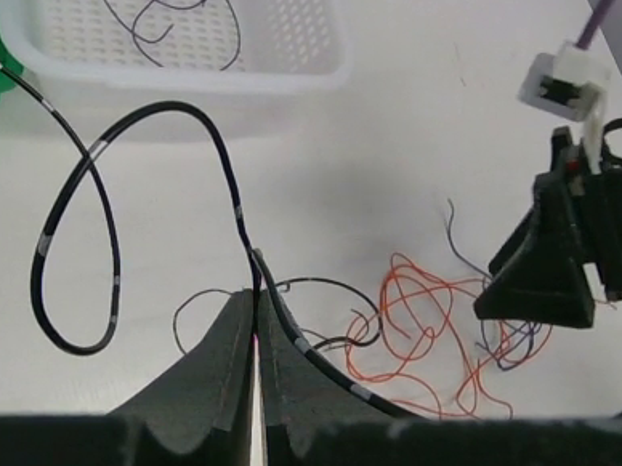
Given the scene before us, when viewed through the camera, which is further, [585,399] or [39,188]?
[585,399]

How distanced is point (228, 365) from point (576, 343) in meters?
0.632

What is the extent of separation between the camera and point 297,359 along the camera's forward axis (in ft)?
0.328

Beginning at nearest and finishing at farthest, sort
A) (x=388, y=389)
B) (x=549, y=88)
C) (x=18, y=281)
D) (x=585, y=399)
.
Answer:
(x=549, y=88) < (x=18, y=281) < (x=388, y=389) < (x=585, y=399)

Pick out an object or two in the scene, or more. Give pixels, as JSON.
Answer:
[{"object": "black cable", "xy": [40, 266]}]

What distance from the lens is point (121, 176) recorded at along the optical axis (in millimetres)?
487

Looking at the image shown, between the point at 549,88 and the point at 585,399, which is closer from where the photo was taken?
the point at 549,88

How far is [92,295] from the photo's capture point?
0.446 metres

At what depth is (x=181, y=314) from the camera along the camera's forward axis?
472mm

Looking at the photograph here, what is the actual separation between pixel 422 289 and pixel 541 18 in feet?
1.494

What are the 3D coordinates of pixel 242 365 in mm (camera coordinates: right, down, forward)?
(-11, 21, 98)

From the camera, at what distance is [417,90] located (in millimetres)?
680

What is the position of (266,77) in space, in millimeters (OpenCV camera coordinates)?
(-35, -111, 454)

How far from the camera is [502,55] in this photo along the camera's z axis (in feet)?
2.531

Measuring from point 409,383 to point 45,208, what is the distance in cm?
32.7

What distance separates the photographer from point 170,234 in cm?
49.0

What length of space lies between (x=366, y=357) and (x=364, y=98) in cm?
26.1

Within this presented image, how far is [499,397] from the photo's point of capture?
0.583m
